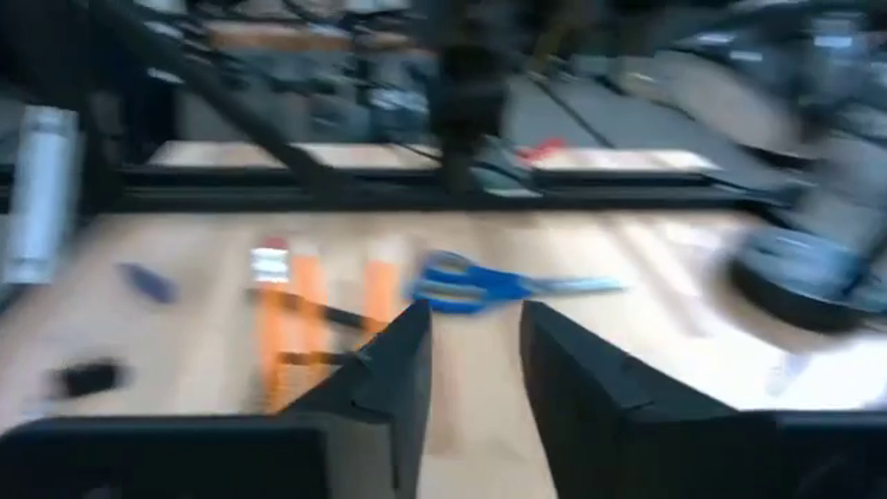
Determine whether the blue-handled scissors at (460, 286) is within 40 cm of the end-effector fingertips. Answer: yes
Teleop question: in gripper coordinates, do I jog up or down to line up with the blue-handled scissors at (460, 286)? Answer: down
